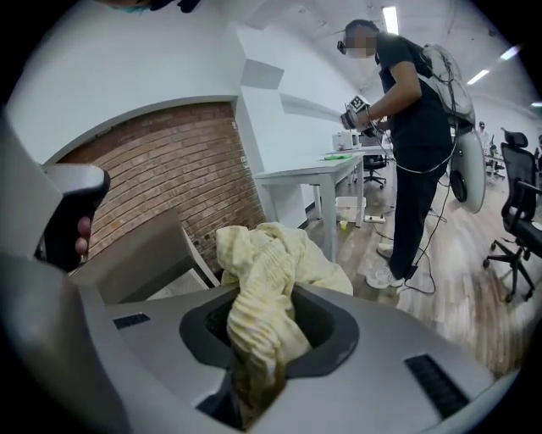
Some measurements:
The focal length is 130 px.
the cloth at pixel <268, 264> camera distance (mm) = 98
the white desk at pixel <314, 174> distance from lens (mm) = 534
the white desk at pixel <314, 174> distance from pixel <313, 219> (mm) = 1081
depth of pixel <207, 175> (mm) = 853
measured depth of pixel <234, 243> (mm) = 106
